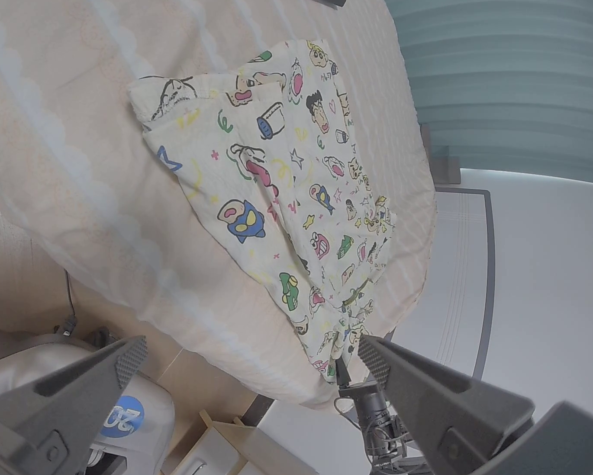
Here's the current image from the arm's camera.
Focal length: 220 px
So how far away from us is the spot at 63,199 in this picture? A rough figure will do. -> Looking through the camera, the spot at 63,199 is about 9 centimetres away.
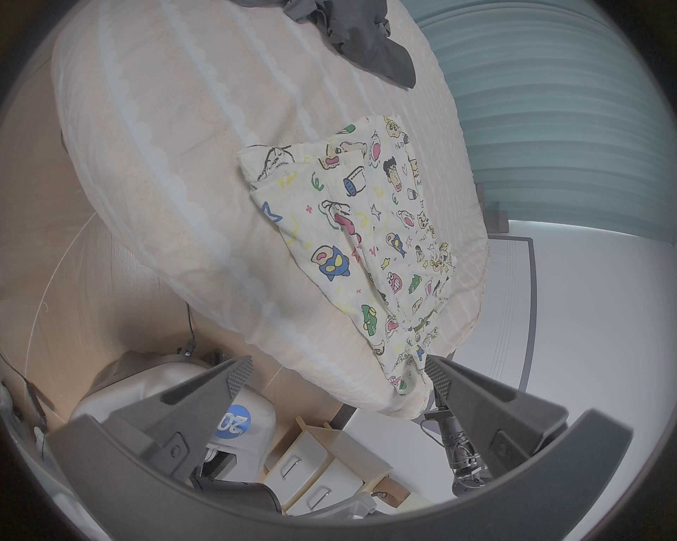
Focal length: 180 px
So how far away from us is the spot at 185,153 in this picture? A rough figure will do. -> Looking through the camera, the spot at 185,153 is about 10 centimetres away.
